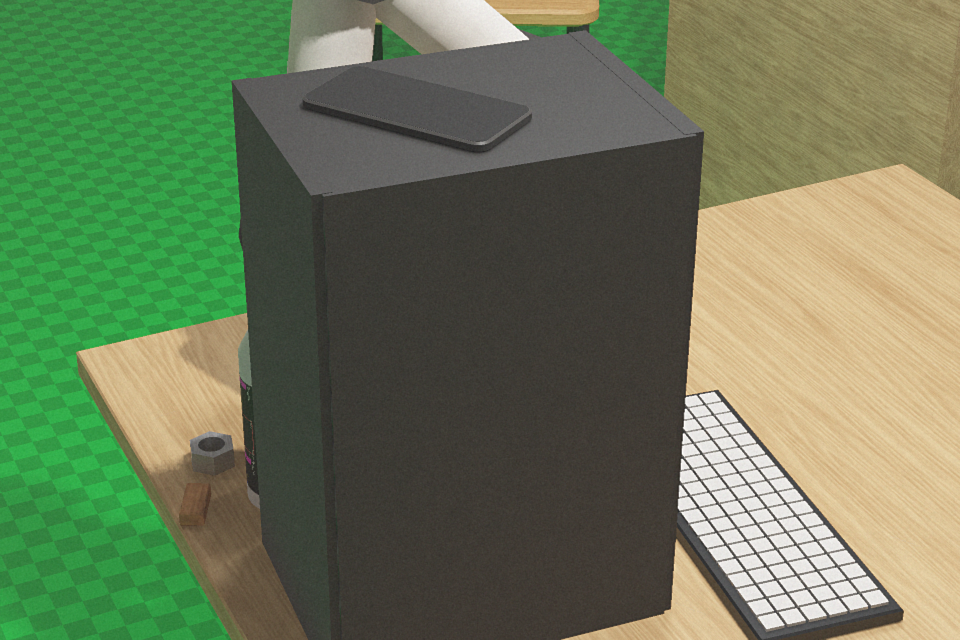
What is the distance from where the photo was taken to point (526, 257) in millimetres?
1345

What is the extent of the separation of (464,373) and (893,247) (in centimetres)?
90.1

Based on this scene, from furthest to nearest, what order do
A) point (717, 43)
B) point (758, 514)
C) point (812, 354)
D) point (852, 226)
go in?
point (717, 43), point (852, 226), point (812, 354), point (758, 514)

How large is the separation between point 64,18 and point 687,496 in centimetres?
306.8

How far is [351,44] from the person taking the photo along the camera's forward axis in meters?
1.668

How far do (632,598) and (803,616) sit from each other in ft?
0.459

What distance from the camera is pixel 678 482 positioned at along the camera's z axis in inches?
59.30

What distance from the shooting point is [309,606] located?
4.944 ft

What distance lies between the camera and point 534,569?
1.490m

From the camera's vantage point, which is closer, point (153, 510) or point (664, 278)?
point (664, 278)

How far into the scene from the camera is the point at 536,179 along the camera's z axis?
131.7 centimetres

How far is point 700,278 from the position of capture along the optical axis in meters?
2.064

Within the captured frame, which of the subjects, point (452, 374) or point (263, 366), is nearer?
point (452, 374)

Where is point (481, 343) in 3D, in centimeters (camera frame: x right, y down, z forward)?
(0.1, 1.7, 136.7)

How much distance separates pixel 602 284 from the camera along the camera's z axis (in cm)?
138.1

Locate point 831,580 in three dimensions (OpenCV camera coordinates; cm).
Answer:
(29.3, 21.7, 157.8)

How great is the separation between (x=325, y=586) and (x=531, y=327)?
0.258 m
